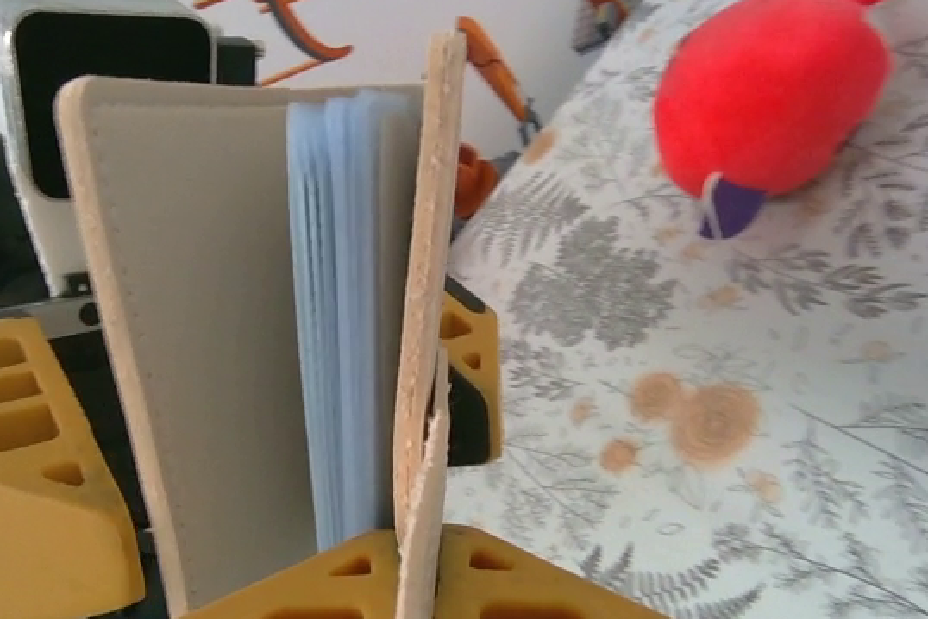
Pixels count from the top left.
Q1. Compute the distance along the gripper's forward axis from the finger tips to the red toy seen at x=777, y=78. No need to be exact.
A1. roughly 10 inches

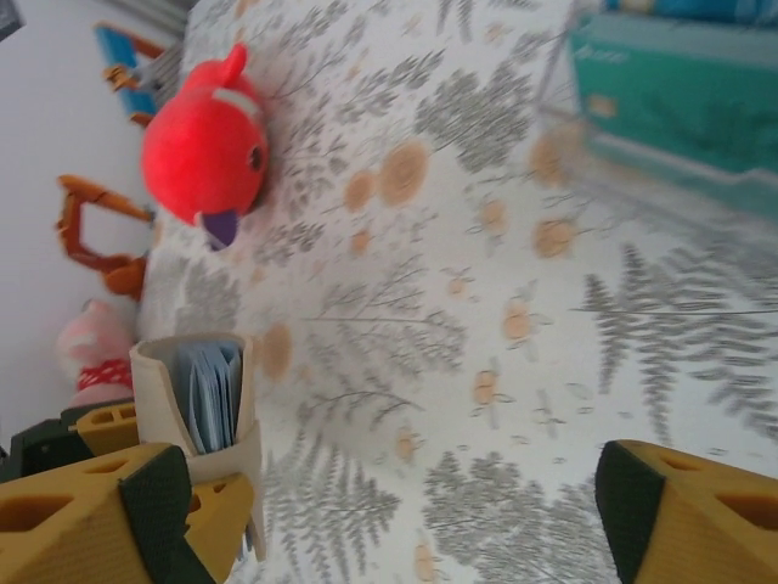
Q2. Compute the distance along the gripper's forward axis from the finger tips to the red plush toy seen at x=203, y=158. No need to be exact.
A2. roughly 11 inches

